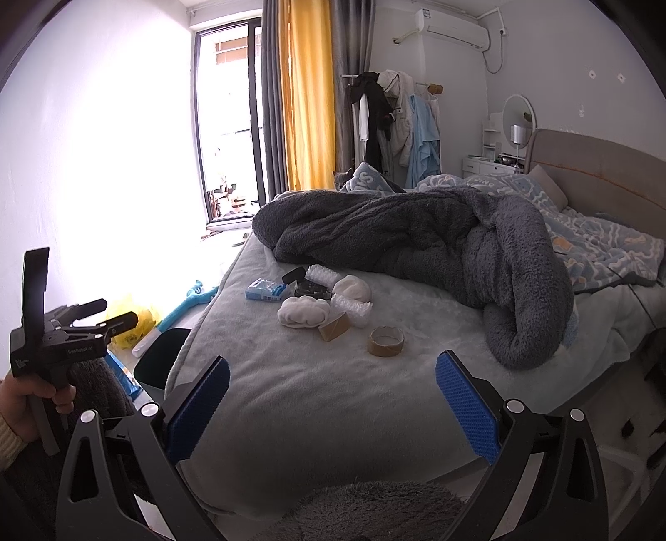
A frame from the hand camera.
The spot at pixel <197, 98> is it farther from camera than the spot at pixel <289, 287>? (yes/no)
Answer:
yes
Camera distance of the spot at pixel <396, 256>?
Answer:
53.6 centimetres
Where along the depth axis is the spot at pixel <163, 338>, counting from the camera?
Answer:
61.5 centimetres
In three-dimensional space, how far apart are the spot at pixel <163, 338> and the spot at pixel <378, 156>?
Answer:
193.9 centimetres
